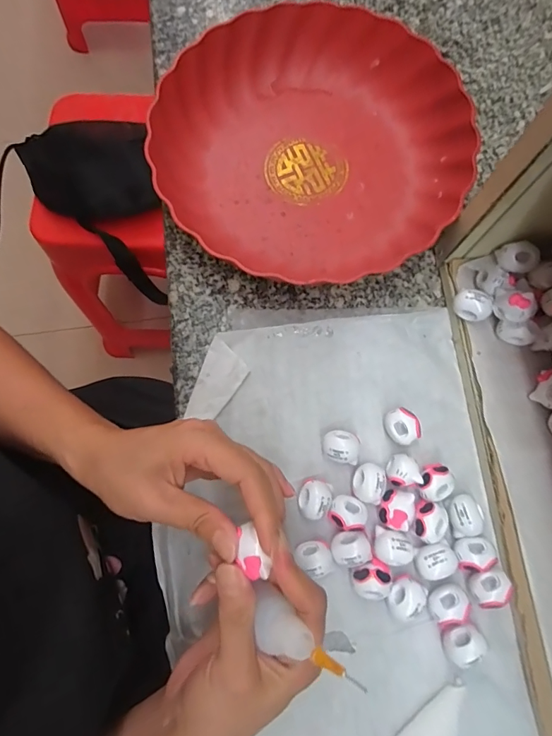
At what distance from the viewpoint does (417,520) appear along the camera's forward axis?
0.28m

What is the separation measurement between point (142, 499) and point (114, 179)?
54.9cm

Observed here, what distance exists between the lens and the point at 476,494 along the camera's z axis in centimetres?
29.5

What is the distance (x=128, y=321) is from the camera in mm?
1085

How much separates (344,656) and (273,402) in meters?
0.17

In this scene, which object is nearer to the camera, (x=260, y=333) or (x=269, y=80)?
(x=260, y=333)

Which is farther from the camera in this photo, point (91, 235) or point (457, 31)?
point (91, 235)

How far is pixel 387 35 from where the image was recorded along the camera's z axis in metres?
0.34

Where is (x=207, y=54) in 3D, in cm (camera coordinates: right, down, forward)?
(-5.6, -25.8, 33.6)

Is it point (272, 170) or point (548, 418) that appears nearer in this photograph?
point (548, 418)

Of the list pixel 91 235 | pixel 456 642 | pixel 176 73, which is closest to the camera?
pixel 456 642

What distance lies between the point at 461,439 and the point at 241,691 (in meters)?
0.21

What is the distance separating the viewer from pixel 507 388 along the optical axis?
11.71 inches

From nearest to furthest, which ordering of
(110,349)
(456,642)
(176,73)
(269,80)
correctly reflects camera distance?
(456,642) → (176,73) → (269,80) → (110,349)

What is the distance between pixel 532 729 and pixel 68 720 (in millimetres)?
267

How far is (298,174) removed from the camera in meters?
0.35

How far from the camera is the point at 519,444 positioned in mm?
289

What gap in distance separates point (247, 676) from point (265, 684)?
13 millimetres

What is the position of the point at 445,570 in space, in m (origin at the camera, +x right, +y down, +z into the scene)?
(0.109, 0.129, 0.273)

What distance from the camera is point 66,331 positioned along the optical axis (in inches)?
44.79

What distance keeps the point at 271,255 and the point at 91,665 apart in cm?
29.5

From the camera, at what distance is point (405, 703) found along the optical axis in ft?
0.88

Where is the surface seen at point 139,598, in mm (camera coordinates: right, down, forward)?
(-109, 183, 334)
